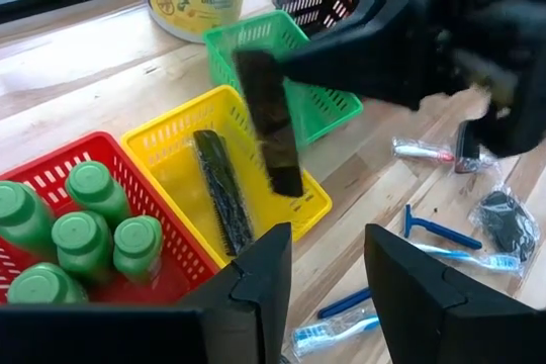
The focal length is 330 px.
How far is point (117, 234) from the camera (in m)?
0.193
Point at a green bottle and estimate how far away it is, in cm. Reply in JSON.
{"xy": [8, 203], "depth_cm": 17.7}
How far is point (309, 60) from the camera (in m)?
0.175
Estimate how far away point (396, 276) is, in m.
0.078
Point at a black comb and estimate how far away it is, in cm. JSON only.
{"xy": [260, 74], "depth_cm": 17.6}
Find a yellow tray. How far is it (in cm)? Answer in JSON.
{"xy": [159, 145], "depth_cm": 29.3}
